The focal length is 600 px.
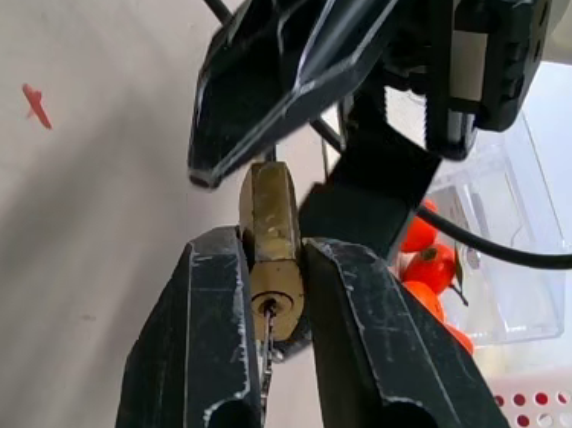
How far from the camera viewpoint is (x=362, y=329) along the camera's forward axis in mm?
71

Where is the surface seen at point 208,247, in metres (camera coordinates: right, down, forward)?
(-0.012, 0.005, 0.092)

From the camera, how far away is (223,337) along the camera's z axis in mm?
68

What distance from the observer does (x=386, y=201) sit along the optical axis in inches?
6.77

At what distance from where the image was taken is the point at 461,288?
51.2 cm

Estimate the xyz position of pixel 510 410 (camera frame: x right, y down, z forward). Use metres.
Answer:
(0.165, 0.146, 0.459)

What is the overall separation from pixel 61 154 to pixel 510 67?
142 mm

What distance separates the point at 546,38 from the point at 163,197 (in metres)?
0.148

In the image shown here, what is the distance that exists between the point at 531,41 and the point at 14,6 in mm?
162

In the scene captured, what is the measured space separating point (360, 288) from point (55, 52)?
0.176m

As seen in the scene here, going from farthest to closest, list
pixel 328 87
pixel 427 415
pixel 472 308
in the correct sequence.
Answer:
pixel 472 308
pixel 328 87
pixel 427 415

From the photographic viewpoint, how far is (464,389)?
0.218ft

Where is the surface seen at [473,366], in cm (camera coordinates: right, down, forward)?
(2.1, 1.7, 7.0)

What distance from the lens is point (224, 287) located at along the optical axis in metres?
0.079

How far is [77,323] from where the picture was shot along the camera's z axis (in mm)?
189

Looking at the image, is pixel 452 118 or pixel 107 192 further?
pixel 107 192

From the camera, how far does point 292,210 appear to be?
0.103 metres

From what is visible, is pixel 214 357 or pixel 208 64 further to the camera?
pixel 208 64

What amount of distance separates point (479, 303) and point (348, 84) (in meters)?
0.446

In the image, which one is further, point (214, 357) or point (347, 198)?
point (347, 198)

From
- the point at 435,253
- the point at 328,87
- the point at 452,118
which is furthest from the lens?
the point at 435,253

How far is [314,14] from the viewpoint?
0.102 m
